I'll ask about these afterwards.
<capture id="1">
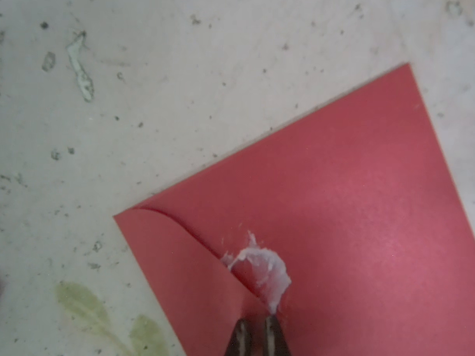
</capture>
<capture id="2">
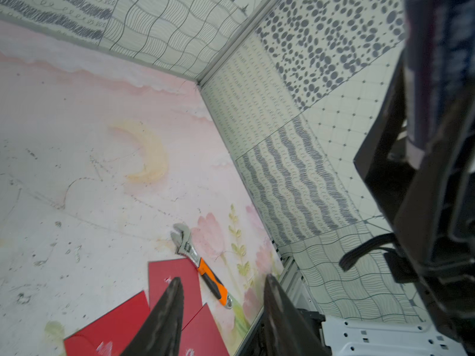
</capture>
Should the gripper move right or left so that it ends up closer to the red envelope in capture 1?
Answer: right
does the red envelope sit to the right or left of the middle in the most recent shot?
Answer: left
